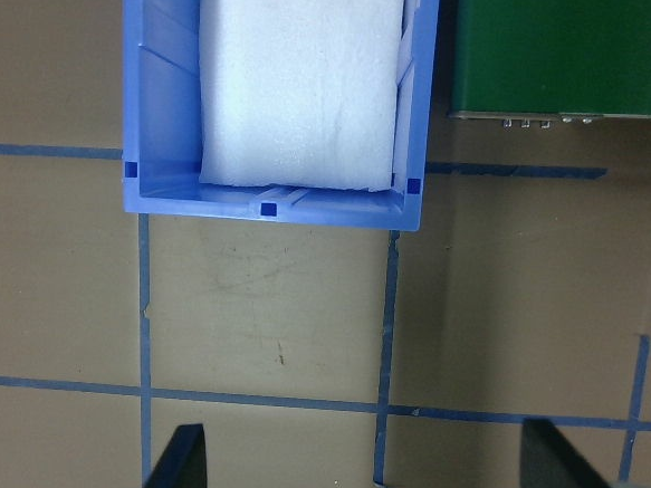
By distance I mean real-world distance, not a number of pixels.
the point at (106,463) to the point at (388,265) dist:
36.1 cm
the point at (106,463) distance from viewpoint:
53.7 cm
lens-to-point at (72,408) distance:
52.9 cm
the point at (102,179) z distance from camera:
49.0 cm
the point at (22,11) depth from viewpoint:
47.0 cm
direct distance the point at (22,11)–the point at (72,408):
38.7 cm
